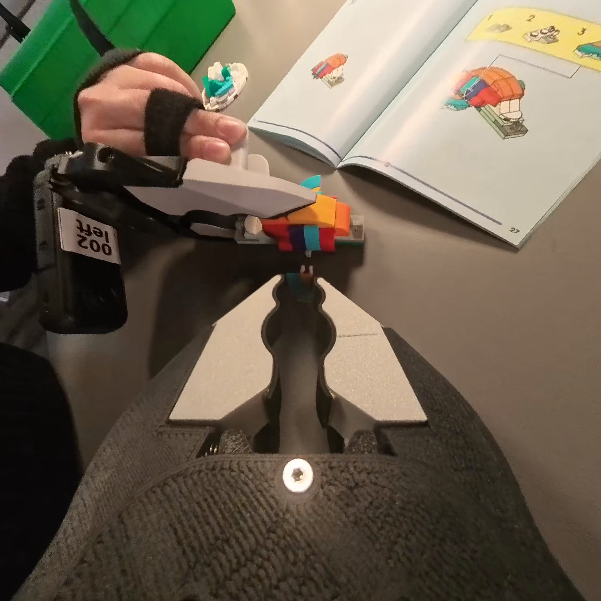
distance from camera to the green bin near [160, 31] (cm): 29.2
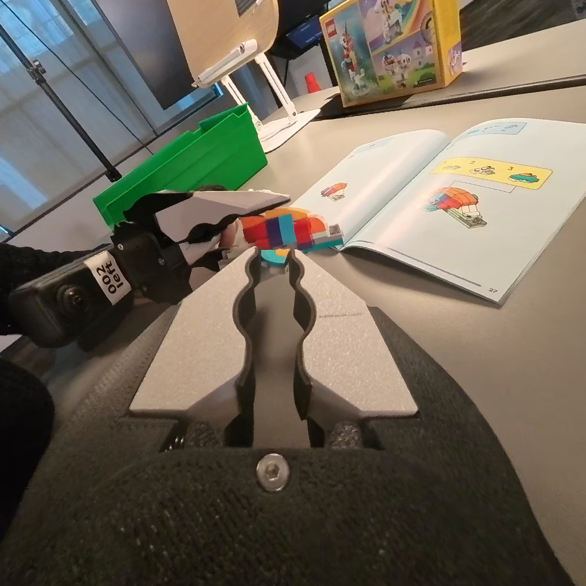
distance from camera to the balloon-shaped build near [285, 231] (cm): 15.9
